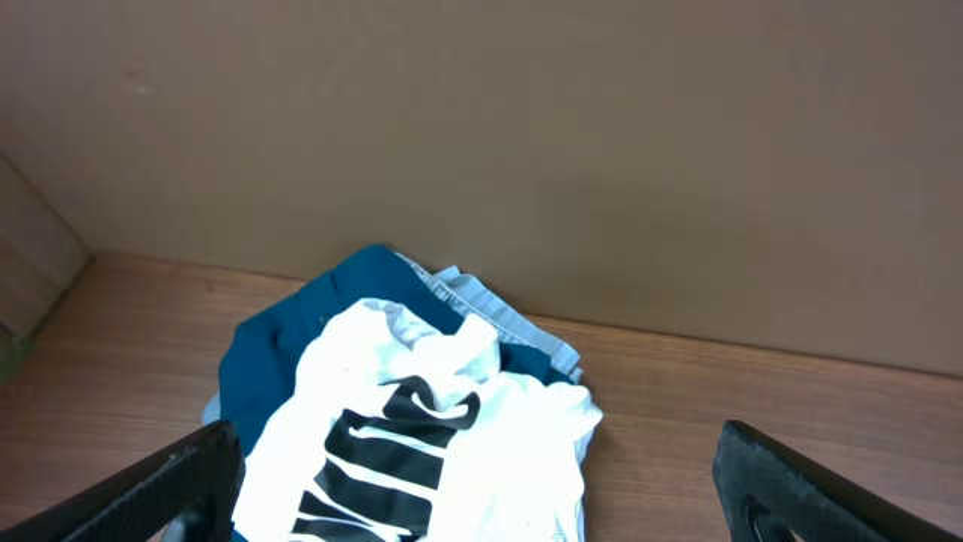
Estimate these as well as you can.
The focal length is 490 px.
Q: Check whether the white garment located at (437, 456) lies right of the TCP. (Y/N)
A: N
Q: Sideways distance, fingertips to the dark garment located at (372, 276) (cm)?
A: Probably 9.5cm left.
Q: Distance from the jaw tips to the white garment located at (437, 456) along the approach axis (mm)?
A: I'd say 172mm.
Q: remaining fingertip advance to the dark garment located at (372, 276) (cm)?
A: The dark garment located at (372, 276) is 30.5cm ahead.
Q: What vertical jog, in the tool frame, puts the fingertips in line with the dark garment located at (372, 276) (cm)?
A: You'd move 11.6cm down.
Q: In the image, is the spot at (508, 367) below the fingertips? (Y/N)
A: N.
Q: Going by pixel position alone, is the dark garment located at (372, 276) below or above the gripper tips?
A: In the photo, the dark garment located at (372, 276) is above the gripper tips.
